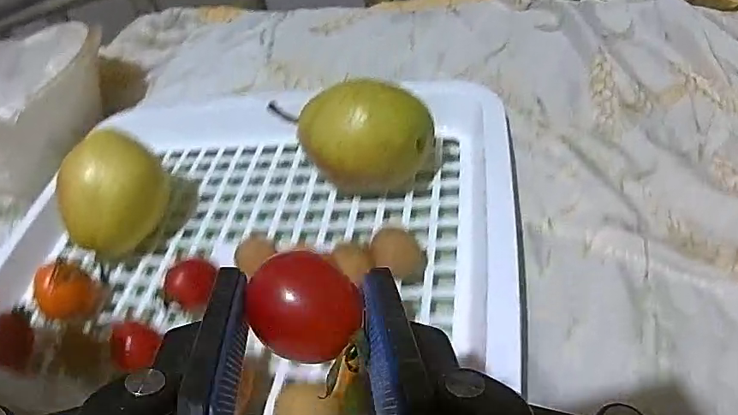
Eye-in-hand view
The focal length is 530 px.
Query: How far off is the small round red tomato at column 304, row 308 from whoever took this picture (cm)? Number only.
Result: 10.6
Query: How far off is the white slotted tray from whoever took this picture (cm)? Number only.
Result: 37.3
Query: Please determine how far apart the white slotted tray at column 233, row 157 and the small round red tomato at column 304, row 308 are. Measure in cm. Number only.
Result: 27.2
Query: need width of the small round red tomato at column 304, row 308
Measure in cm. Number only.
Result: 2.6
